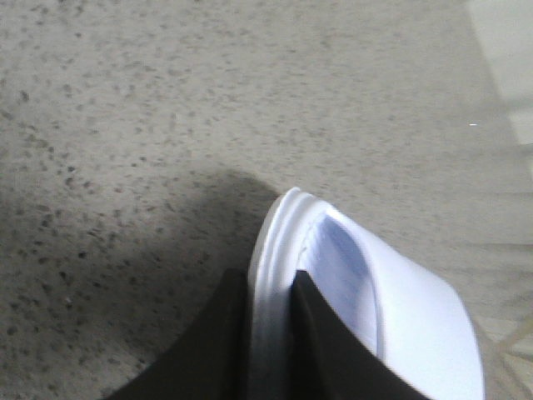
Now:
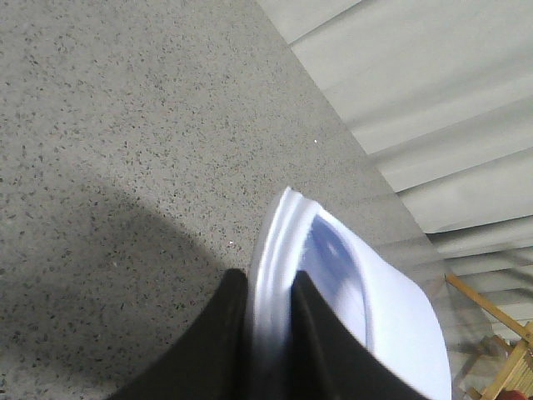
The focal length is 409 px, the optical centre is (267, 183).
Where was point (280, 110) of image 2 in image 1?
[444, 82]
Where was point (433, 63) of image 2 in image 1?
out of view
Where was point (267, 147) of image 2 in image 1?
[426, 129]
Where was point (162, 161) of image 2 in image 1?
[320, 143]
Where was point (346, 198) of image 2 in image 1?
[494, 198]
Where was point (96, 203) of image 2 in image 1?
[247, 195]
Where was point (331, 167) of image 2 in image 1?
[485, 159]
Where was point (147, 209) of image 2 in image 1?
hidden
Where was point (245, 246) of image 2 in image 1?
hidden
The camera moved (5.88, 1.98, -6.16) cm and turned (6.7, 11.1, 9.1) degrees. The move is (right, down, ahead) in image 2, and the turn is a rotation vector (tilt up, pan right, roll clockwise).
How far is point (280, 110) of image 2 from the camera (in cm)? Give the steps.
Same point in image 1: (444, 82)
Lens distortion: small
Without the rotation = (444, 82) rotated by (-6.7, -11.1, -9.1) degrees = (341, 117)
Shift in x = 341 − 280 = 61 px
Pixels from centre = 341 − 267 = 74 px
Depth = (focal length × move right − pixels from centre × move ahead) / shift = (409 × 5.88 − 74 × (-6.16)) / 61 = (2404.92 − (-455.84)) / 61 = 2860.76 / 61 = 46.9 cm
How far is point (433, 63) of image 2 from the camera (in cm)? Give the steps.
Same point in image 1: out of view, so can't triangulate
Estimated depth ≈ 57.5 cm
